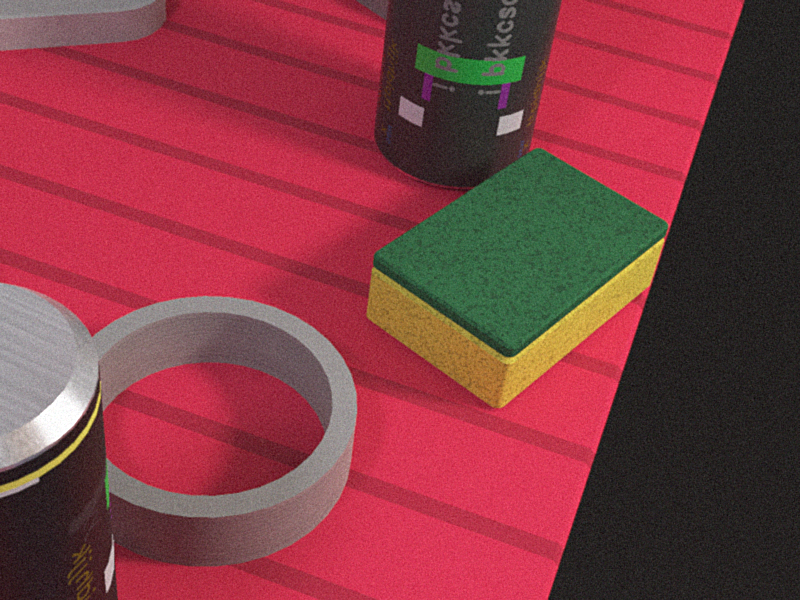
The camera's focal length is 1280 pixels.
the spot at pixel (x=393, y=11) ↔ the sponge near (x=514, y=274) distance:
11.9cm
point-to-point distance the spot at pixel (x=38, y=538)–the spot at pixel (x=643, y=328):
155.6cm
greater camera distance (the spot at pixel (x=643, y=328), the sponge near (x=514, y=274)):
the spot at pixel (x=643, y=328)
